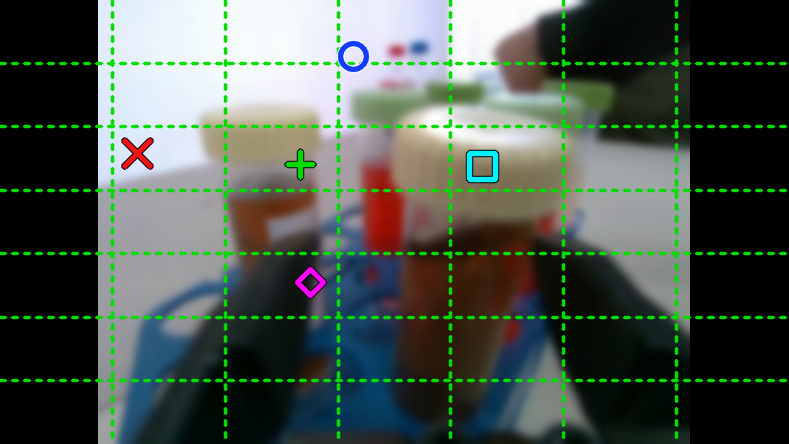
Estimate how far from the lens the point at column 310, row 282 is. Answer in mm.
About 103 millimeters

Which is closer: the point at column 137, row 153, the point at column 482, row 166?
The point at column 482, row 166

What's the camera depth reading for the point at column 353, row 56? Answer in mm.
About 876 millimeters

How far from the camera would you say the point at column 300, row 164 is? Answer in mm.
About 114 millimeters

